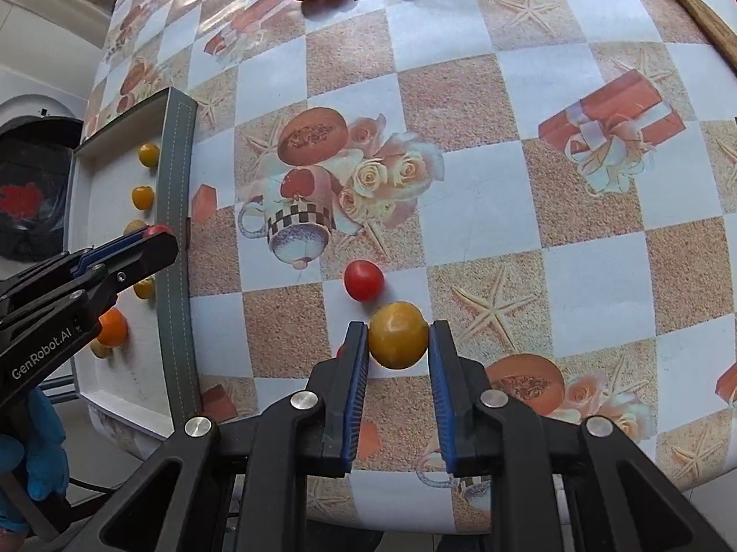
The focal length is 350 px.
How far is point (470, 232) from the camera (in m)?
0.19
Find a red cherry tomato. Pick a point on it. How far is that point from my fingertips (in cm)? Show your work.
Where the fingertips would meet: at (399, 341), depth ≈ 12.9 cm
Red cherry tomato: at (365, 281), depth ≈ 18.8 cm
Forward = object depth − fingertip depth = 18.8 − 12.9 = 5.9 cm
Right of the fingertips ≈ -1.8 cm
Down from the fingertips ≈ -1.7 cm
Straight-line distance = √(forward² + right² + down²) = √(5.9² + (-1.8)² + (-1.7)²) = 6.4 cm
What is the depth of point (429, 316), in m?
0.20
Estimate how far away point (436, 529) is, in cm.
17.6
